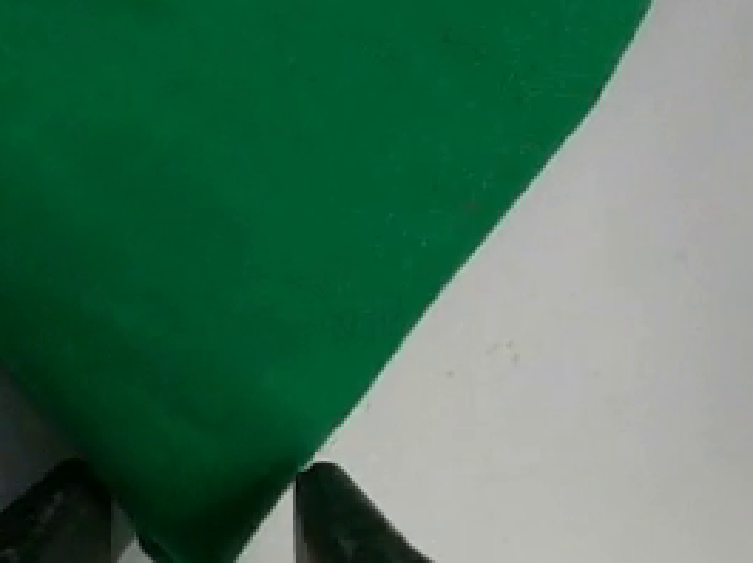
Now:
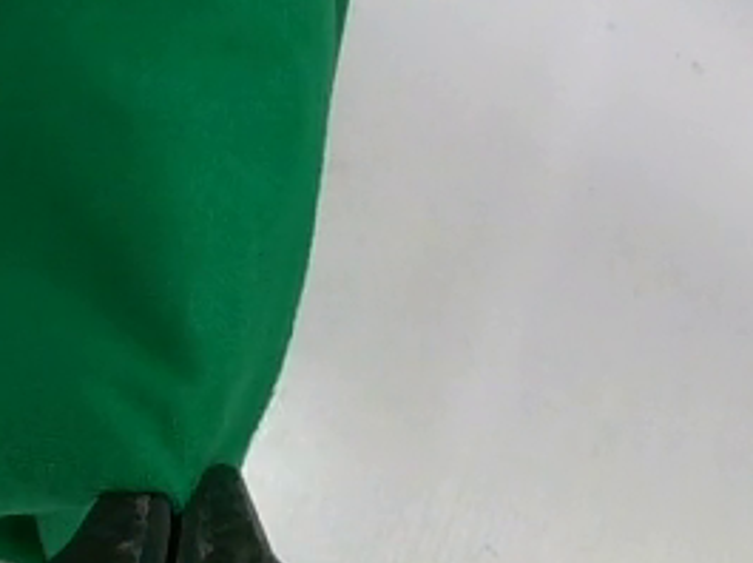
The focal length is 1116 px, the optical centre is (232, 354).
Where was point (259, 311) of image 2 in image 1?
moved
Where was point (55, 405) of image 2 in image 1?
moved
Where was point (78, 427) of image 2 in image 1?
moved
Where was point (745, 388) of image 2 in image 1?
out of view
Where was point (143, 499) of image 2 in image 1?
on the gripper
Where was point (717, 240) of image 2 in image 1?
out of view
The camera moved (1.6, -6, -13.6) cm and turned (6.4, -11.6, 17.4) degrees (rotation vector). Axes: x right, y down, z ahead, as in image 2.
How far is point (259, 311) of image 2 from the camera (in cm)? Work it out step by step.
Same point in image 1: it moved, so can't triangulate
Depth: about 15.8 cm
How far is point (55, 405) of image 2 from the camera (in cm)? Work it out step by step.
Same point in image 1: it moved, so can't triangulate
Depth: about 14.4 cm
